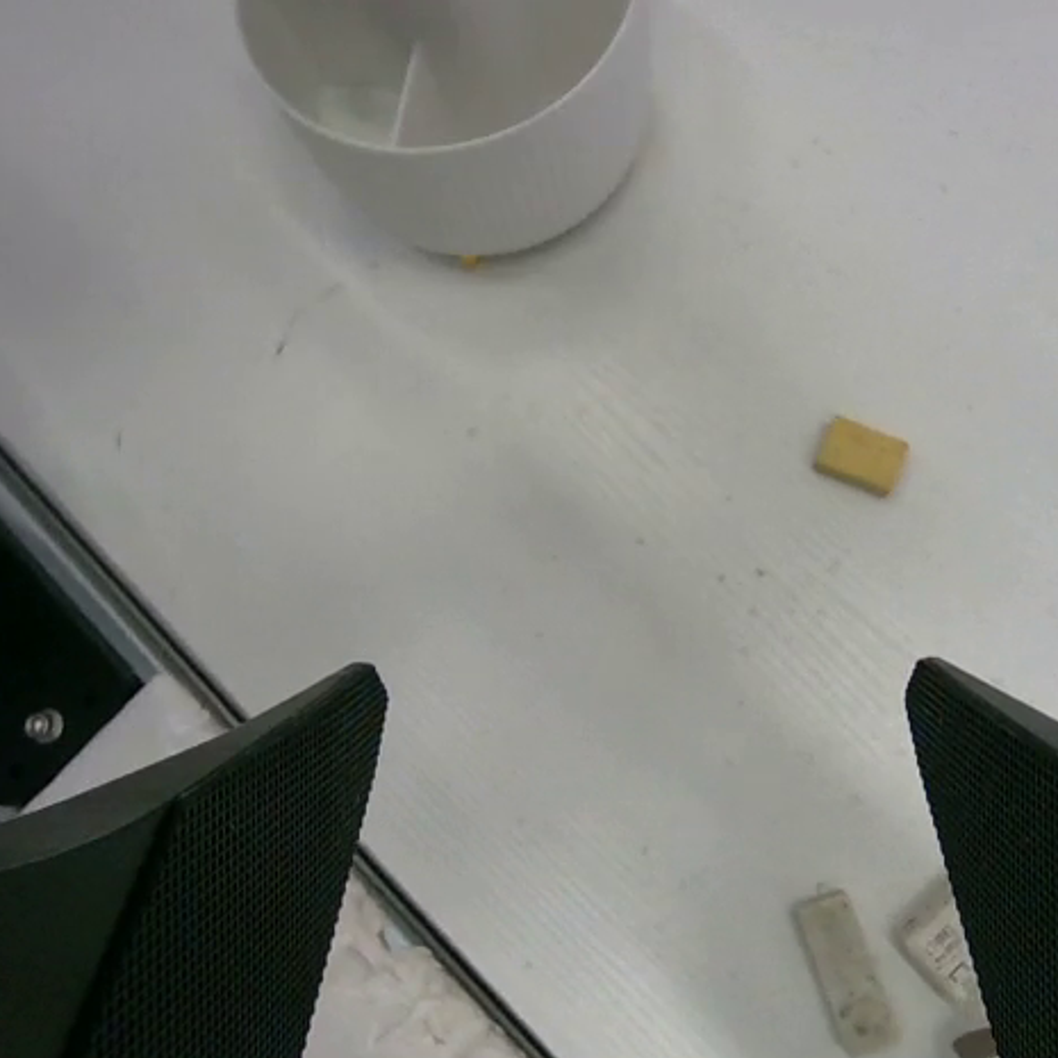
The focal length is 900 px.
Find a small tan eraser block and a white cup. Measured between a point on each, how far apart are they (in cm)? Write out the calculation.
Small tan eraser block: at (858, 456), depth ~ 35.7 cm
White cup: at (481, 124), depth ~ 32.8 cm
Offset in the image plane ~ 18.8 cm
Depth offset = 35.7 - 32.8 = 2.9 cm
Distance = sqrt(offset in the image plane**2 + depth offset**2) = sqrt(18.8**2 + 2.9**2) = 19.0 cm
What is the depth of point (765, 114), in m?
0.401
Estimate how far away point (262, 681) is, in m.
0.365
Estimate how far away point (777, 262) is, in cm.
38.7
